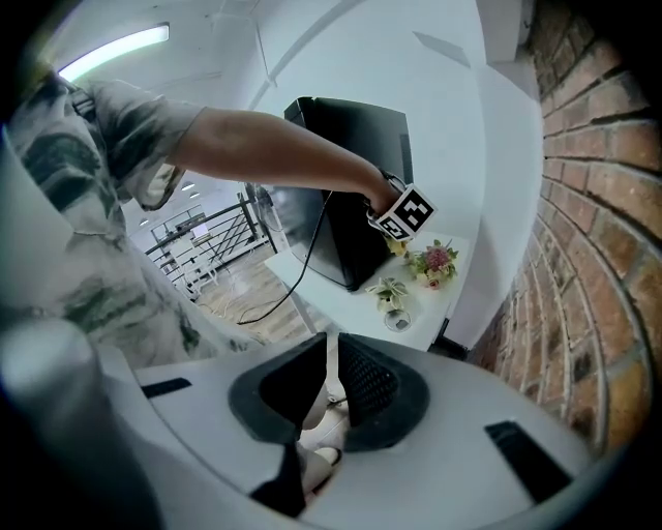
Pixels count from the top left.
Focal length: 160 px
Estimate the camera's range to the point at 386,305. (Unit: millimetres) 350mm.
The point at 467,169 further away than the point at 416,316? Yes.
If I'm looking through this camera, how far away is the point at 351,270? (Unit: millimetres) 428mm.
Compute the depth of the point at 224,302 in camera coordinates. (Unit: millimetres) 1789mm.
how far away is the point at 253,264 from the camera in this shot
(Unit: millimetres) 2513mm.
